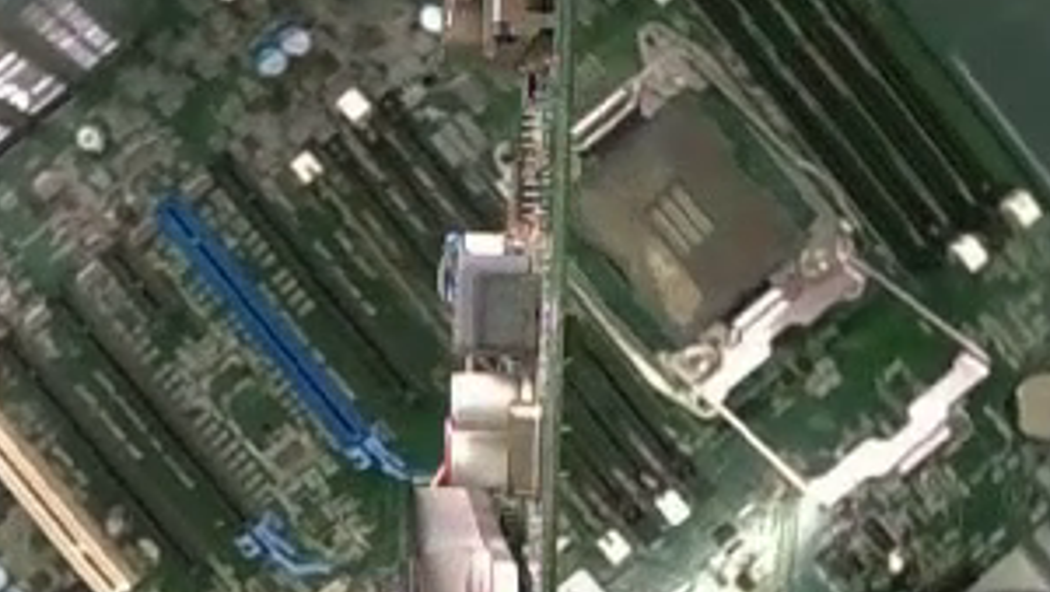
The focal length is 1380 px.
**To set a sponge in the opposite half of the image from the bare CPU socket, should the robot put it in the left or right half?**
left

**Which way must the camera pan, right or left, for the bare CPU socket to arrive at the middle of the frame?**
right

